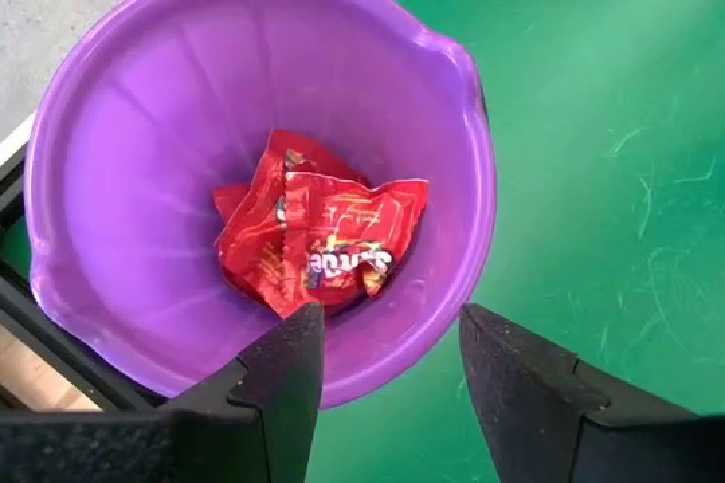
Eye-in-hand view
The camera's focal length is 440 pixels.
1. State the lateral offset of the purple cup seen at 122,201 with respect to the gripper tips. (Unit: inches) Just the number. Use signs: + is right.
-4.4
2. How far in front of the end effector tip, along its axis, is the purple cup seen at 122,201? (Unit: inches) Just the number.
3.5
